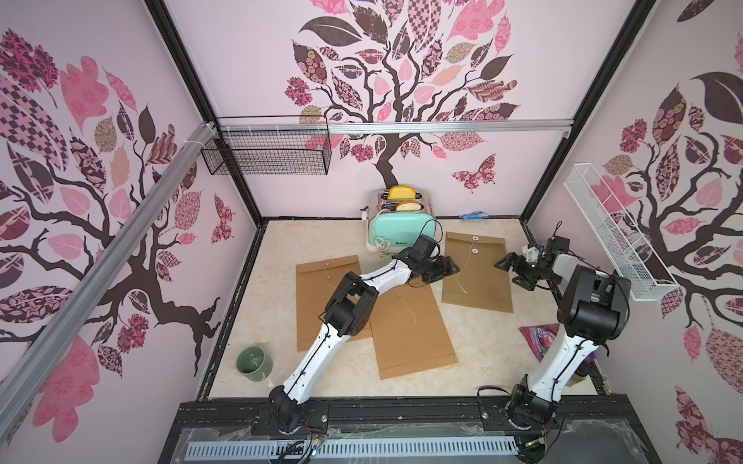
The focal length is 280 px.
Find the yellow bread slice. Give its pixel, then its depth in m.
(396, 192), 1.044 m
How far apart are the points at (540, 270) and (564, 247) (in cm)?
10.8
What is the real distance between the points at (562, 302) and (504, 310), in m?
0.388
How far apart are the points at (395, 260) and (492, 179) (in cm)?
62.4
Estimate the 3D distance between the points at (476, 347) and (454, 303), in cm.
15.7
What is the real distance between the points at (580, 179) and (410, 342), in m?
0.732
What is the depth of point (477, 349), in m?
0.872
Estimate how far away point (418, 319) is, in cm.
92.9
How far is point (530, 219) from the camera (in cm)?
125.4
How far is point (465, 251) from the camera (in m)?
1.118
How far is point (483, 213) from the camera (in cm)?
123.4
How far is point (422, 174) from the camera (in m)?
1.122
